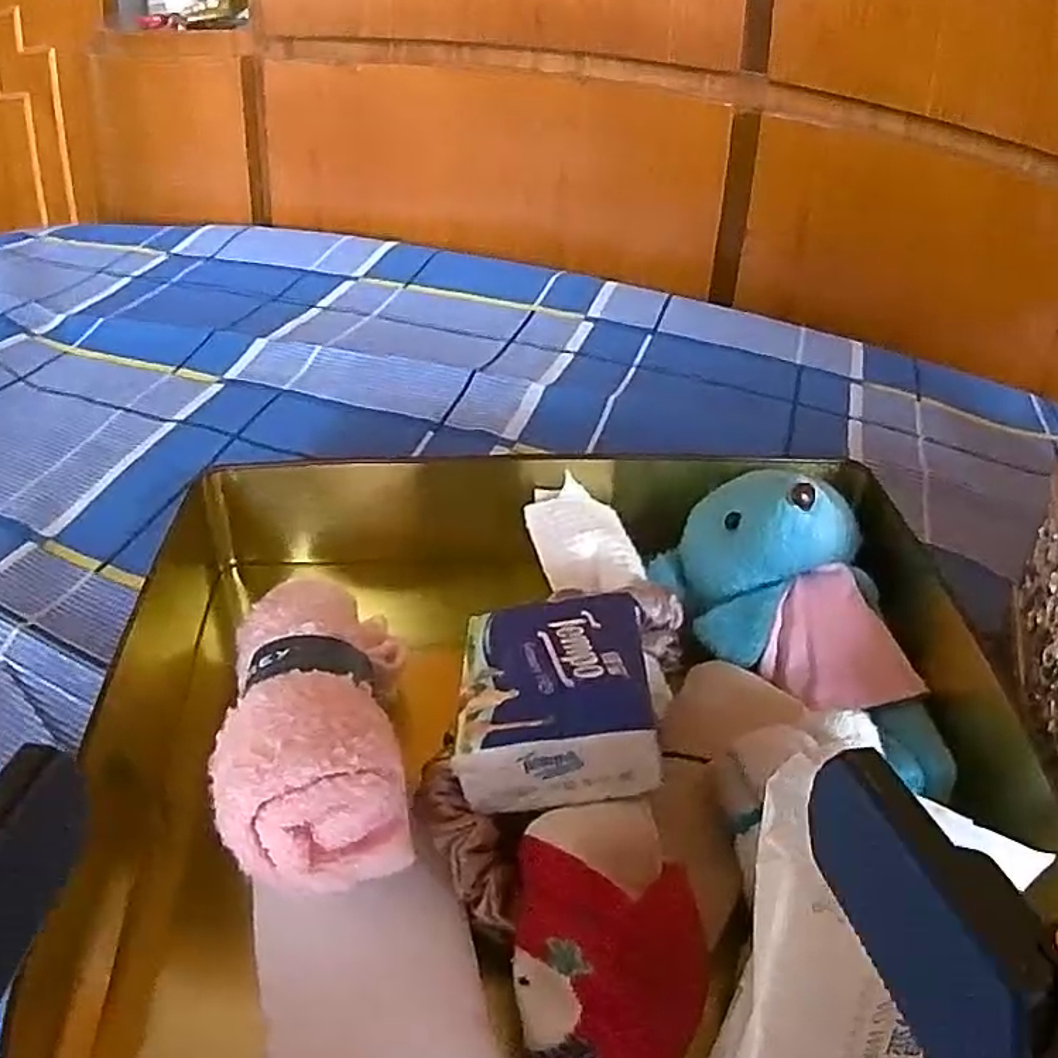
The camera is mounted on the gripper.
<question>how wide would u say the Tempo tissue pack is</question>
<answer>roughly 5.2 centimeters</answer>
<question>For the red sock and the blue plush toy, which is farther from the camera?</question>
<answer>the blue plush toy</answer>
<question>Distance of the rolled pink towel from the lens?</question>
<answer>Around 20.7 centimeters.</answer>
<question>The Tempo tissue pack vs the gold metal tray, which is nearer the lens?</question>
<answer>It's the Tempo tissue pack.</answer>
